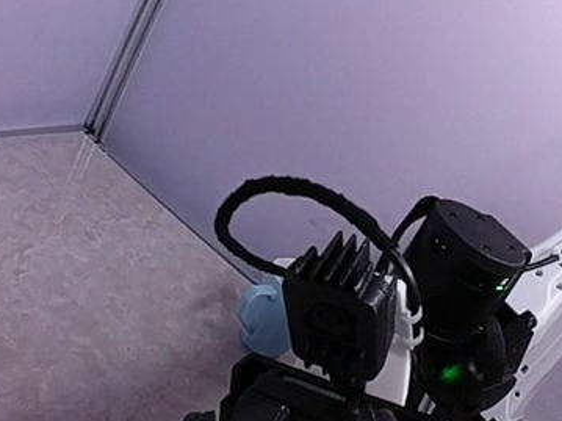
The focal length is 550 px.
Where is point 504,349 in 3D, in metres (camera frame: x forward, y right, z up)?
(0.312, 0.135, -0.087)

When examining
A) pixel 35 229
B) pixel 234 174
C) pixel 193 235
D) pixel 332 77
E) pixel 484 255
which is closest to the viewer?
pixel 484 255

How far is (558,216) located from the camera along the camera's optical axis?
67.5cm

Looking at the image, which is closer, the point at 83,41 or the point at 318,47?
the point at 318,47

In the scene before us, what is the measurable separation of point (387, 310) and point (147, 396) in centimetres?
41.8

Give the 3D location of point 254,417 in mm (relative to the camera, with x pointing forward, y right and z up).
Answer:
(211, -10, -83)

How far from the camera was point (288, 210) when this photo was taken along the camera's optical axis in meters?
0.860

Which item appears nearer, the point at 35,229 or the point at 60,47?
the point at 35,229

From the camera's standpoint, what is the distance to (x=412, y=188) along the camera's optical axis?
0.762 meters

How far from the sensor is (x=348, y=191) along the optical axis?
809 millimetres

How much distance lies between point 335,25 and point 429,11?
14.1 centimetres

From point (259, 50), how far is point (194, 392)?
0.517 meters

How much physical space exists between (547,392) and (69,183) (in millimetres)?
762

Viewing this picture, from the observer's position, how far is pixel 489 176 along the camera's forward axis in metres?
0.710

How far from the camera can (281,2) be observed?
80.0 cm

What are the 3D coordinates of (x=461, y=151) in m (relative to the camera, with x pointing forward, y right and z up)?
(0.721, 0.244, 0.078)

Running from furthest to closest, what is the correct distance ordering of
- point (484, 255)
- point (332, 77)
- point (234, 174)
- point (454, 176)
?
point (234, 174) > point (332, 77) > point (454, 176) > point (484, 255)

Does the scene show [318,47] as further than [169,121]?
No

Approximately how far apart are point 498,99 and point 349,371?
1.938 feet

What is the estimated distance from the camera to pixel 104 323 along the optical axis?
0.589 meters

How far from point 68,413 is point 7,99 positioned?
20.75 inches

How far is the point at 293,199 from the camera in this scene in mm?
853

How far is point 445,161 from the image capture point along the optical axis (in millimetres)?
733
